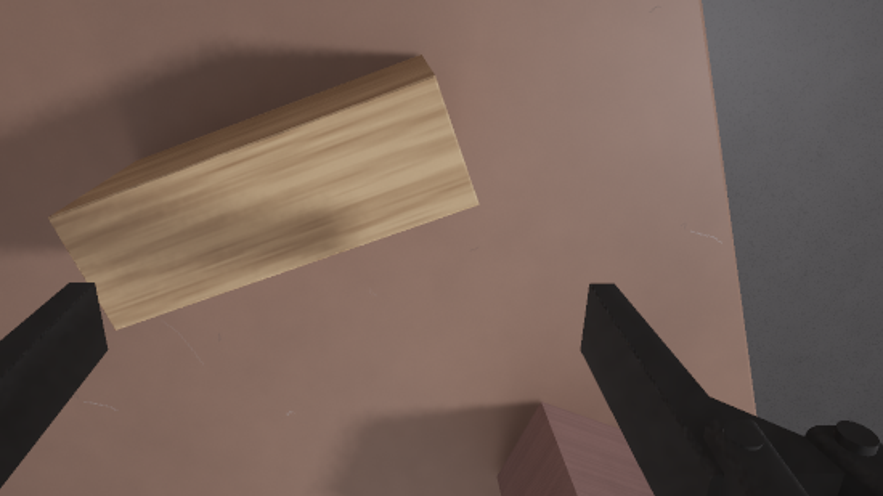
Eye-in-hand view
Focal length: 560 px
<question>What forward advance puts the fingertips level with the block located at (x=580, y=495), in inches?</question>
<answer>about 2.0in</answer>
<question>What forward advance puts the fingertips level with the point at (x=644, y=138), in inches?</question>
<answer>about 4.1in</answer>
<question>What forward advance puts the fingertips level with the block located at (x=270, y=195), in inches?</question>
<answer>about 1.7in</answer>
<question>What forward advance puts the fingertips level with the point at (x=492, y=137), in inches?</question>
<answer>about 4.1in</answer>
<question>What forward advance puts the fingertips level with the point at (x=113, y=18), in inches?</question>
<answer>about 4.1in</answer>
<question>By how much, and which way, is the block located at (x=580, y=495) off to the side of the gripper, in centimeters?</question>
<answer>right 7.8cm</answer>
